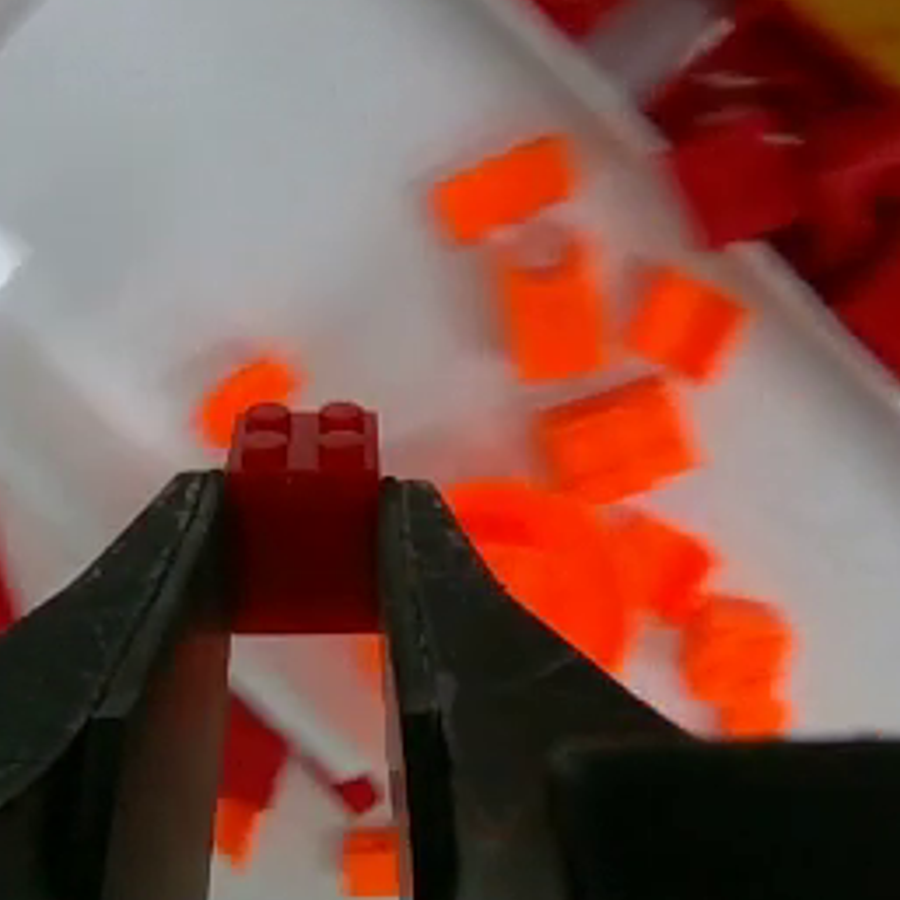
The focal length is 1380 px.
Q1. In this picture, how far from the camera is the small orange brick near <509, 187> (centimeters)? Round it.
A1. 23 centimeters

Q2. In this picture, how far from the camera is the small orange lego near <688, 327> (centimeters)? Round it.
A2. 23 centimeters

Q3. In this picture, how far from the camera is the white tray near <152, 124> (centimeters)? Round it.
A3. 24 centimeters

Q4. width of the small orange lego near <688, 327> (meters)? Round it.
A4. 0.02 meters

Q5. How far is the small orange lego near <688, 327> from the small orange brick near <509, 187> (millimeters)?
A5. 39 millimeters

